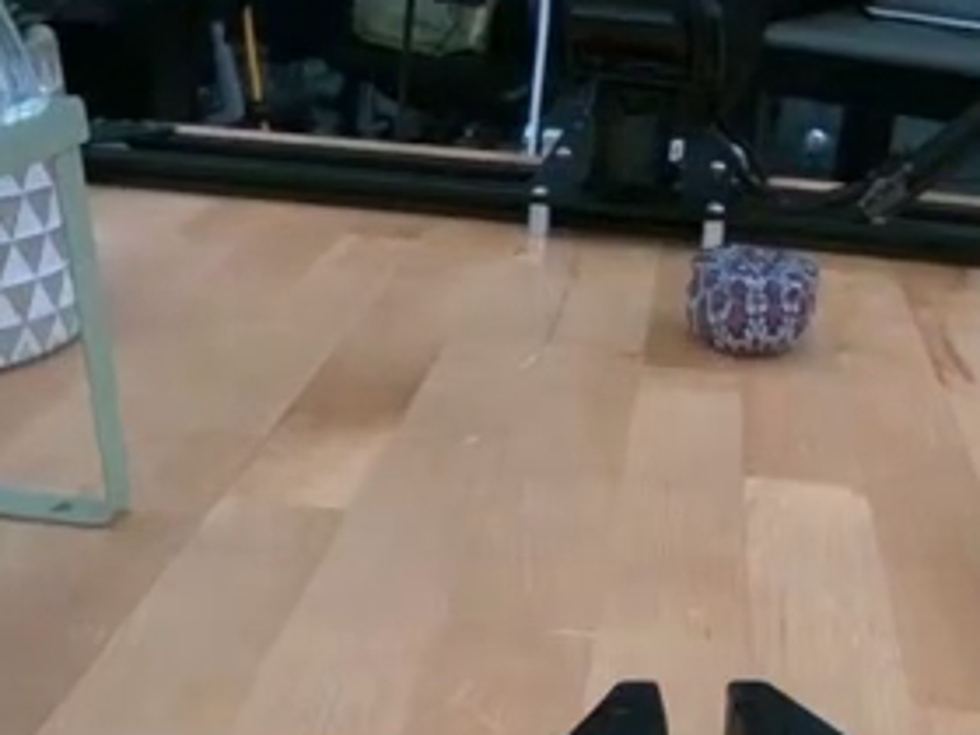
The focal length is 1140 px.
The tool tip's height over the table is 14.2 centimeters.
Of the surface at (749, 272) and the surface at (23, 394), the surface at (23, 394) is lower.
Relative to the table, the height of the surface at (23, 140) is 13.5 centimeters.
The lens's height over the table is 21.5 centimeters.
